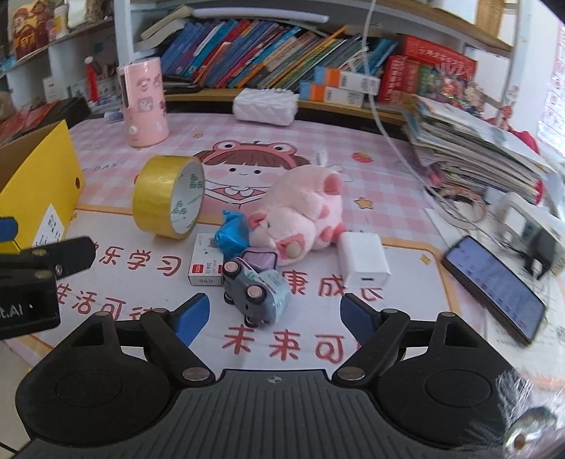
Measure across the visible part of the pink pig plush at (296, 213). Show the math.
Physical size ≈ 9.0 cm
Edges: (249, 237), (340, 192)
Apparent size = √((340 - 249)² + (237 - 192)²) = 102 px
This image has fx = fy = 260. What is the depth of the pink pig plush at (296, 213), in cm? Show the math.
Depth = focal length · physical size / apparent size = 260 · 9.0 / 102 = 22.9 cm
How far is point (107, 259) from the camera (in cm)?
24.3
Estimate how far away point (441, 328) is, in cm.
7.1
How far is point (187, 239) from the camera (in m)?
0.270
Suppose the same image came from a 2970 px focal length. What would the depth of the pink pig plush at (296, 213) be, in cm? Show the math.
Depth = focal length · physical size / apparent size = 2970 · 9.0 / 102 = 262.1 cm
